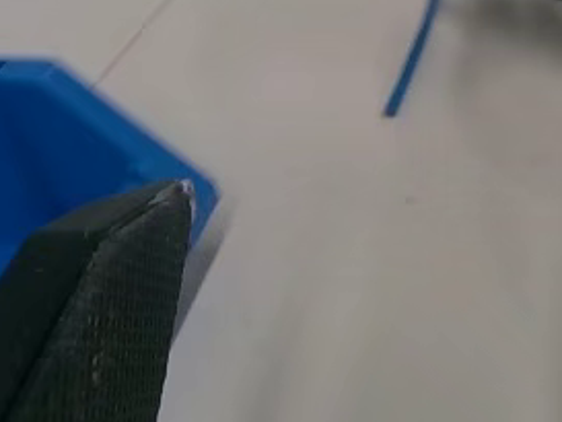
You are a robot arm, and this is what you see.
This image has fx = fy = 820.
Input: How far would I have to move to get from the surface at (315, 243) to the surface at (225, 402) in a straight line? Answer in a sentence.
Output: The distance is about 0.07 m.
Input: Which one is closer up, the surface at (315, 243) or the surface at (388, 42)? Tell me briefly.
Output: Looks like the surface at (315, 243).
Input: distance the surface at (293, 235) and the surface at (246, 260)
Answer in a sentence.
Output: The distance is about 0.02 m.
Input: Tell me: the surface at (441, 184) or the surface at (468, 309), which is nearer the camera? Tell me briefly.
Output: The surface at (468, 309).
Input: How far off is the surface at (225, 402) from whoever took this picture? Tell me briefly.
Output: 0.26 m or so.
